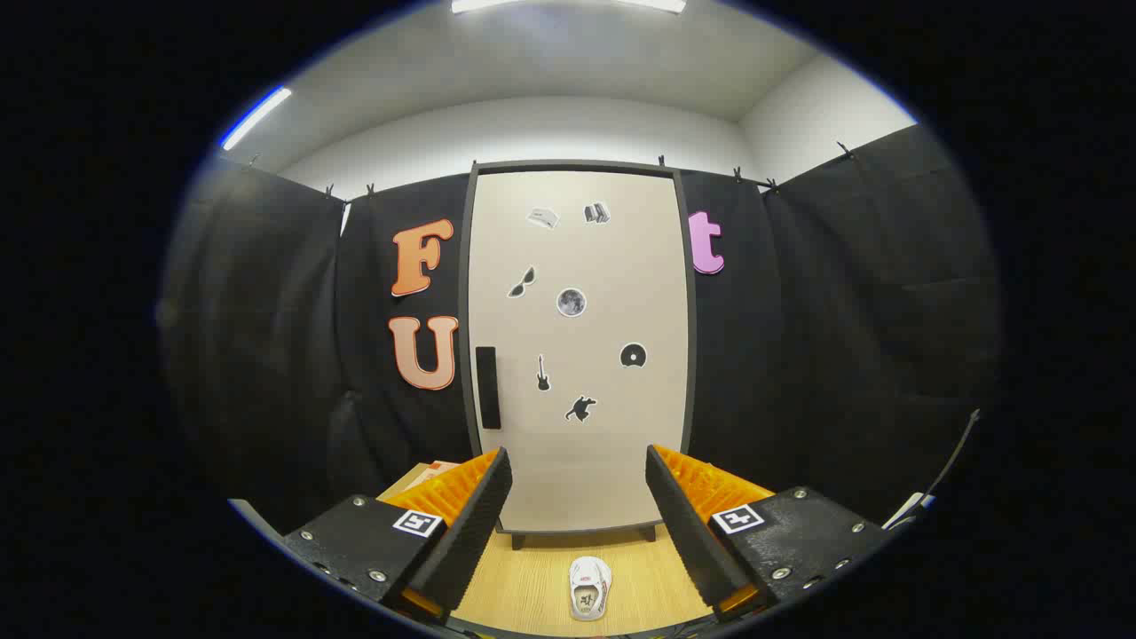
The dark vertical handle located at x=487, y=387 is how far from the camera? 15.6in
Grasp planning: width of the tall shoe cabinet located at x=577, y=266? 14.0in
